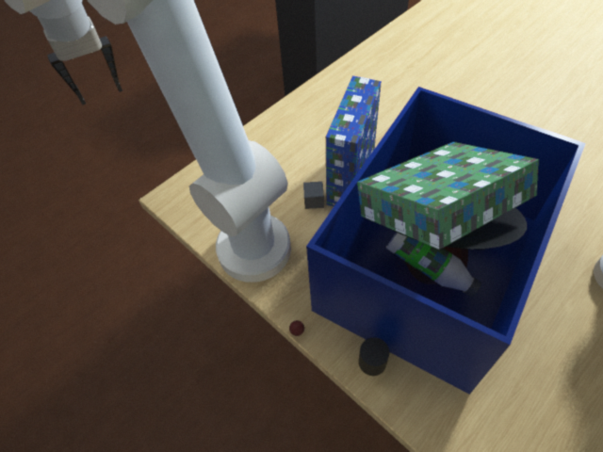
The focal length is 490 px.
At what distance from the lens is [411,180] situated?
710 mm

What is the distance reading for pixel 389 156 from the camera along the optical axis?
881 millimetres

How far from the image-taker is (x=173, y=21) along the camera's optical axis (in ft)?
1.879

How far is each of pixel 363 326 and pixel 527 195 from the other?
0.331 meters

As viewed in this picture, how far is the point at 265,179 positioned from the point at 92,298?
1.204 m

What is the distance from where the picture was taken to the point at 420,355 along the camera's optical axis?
0.769 meters

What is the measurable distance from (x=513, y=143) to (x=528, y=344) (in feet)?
1.159

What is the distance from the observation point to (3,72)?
8.083ft

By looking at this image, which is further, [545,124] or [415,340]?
[545,124]

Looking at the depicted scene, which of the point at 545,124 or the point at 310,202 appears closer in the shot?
the point at 310,202

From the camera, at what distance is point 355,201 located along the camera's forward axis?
0.805m

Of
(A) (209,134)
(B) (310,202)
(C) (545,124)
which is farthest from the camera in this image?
(C) (545,124)

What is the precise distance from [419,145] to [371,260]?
0.259m

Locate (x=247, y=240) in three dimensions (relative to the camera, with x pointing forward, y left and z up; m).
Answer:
(0.854, 0.094, -0.026)

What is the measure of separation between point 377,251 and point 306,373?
28.53 inches

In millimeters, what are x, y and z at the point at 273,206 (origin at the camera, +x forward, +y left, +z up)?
(1021, 57, 40)

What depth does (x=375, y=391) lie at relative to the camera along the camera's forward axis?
0.793 metres

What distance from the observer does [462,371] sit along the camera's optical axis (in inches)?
28.79

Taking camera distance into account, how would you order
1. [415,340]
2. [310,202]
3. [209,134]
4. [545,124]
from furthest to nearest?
[545,124] > [310,202] > [415,340] > [209,134]

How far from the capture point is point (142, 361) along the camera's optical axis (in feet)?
5.176

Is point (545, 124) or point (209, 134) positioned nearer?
point (209, 134)

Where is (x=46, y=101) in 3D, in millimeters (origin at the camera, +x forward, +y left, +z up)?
(2327, 1187, 583)

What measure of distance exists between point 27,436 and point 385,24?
6.444 ft
